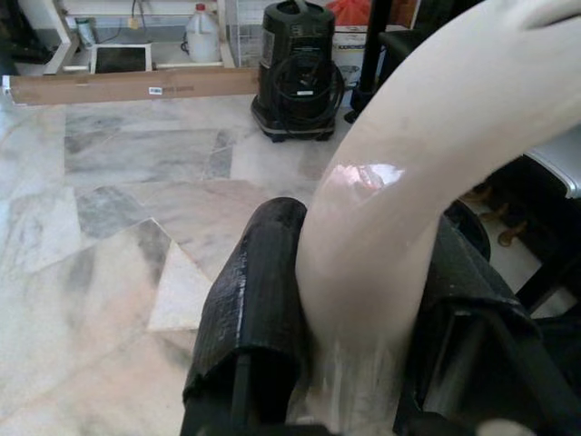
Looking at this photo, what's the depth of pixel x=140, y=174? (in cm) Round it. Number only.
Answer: 117
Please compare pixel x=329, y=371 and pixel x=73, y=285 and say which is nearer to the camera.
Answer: pixel x=329, y=371
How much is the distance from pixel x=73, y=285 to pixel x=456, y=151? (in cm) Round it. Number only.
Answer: 100
